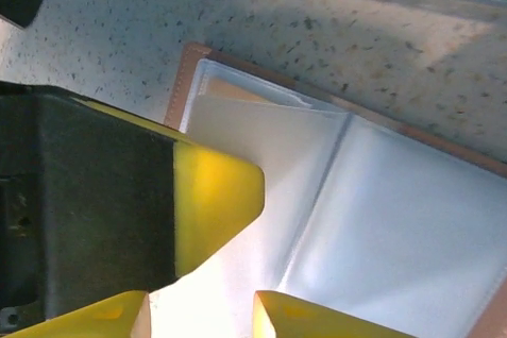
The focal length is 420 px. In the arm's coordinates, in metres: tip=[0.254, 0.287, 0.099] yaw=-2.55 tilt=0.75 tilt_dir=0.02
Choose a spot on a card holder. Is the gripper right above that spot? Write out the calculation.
Card holder: pixel (406, 217)
Going straight down, the gripper lands at: (334, 234)
Offset right in the picture ≈ 0.023 m
Offset up in the picture ≈ 0.007 m
Picture right, in the arm's axes = (cos(yaw), sin(yaw)) = (cos(-2.55), sin(-2.55)) = (-0.830, -0.558)
Picture up, in the arm's axes = (-sin(yaw), cos(yaw)) = (0.558, -0.830)
Move = offset right × picture right + offset up × picture up = 0.023 × (-0.830, -0.558) + 0.007 × (0.558, -0.830) = (-0.015, -0.019) m
New position = tip + move = (0.254, 0.287) + (-0.015, -0.019) = (0.239, 0.268) m
Distance to move = √((-0.015)² + (-0.019)²) = 0.024 m
Lined up (within 0.02 m)? 0.024 ≥ 0.02, so no
